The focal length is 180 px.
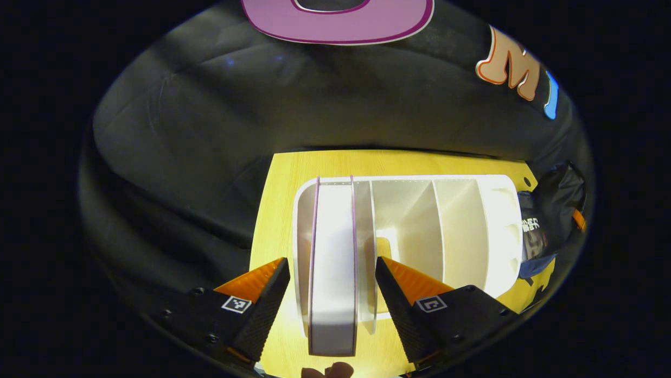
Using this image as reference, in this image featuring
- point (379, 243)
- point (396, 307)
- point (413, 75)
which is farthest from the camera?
point (379, 243)

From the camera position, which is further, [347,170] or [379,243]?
[347,170]

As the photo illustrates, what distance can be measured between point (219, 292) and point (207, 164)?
15.99 inches

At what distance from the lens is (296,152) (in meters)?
0.490

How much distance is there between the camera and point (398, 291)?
0.083 m

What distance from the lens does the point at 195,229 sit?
1.317ft

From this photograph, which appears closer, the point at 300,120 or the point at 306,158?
the point at 300,120

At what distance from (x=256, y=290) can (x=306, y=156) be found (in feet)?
1.445

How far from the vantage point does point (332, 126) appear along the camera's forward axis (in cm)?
39.3

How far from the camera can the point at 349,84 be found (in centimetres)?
27.3

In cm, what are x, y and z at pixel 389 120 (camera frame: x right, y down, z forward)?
(12.5, -17.9, 36.0)

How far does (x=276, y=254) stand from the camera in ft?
1.057

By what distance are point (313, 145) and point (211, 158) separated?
281 millimetres

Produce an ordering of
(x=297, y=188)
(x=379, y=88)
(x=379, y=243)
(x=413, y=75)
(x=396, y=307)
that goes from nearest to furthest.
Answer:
1. (x=396, y=307)
2. (x=413, y=75)
3. (x=379, y=88)
4. (x=379, y=243)
5. (x=297, y=188)

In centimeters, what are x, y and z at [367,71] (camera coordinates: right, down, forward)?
(5.7, -23.6, 23.9)

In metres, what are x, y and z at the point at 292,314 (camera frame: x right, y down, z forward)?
(-0.086, 0.288, 0.258)

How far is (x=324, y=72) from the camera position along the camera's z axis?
0.817 ft

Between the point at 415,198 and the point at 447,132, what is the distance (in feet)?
0.883

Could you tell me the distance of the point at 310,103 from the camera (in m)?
0.324

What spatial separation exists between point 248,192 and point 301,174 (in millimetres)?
188

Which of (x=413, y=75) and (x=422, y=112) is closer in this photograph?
(x=413, y=75)

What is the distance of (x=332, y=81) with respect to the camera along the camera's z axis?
0.886 feet

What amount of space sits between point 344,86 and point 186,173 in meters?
0.424
